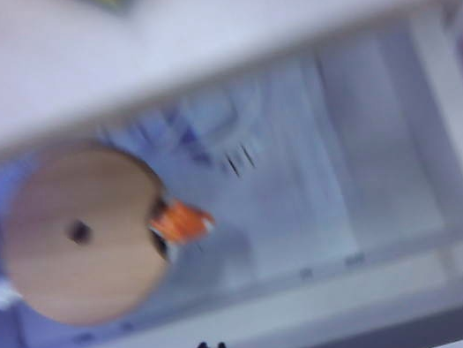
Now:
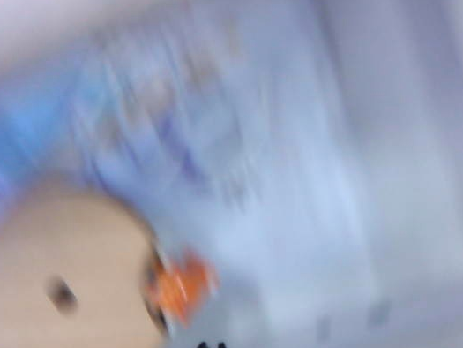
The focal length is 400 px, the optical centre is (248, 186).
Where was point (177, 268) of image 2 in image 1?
moved
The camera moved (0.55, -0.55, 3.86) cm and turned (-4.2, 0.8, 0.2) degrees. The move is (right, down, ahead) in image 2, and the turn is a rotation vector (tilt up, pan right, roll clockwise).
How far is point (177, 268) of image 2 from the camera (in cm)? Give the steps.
In image 1: it moved, so can't triangulate
Depth by eye ≈ 19.5 cm
